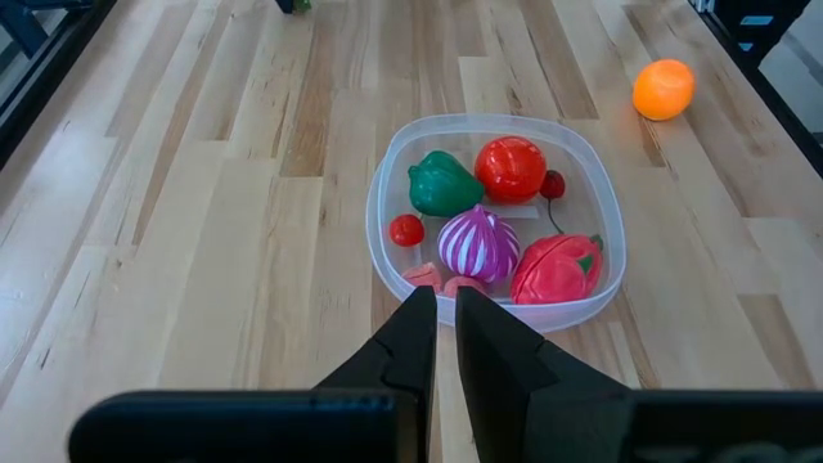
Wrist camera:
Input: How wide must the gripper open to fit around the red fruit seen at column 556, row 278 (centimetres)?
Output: 5.4 centimetres
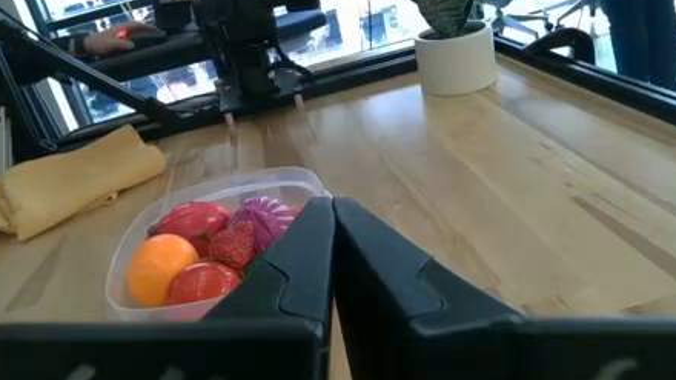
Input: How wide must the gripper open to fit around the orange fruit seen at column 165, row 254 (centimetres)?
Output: 5.3 centimetres
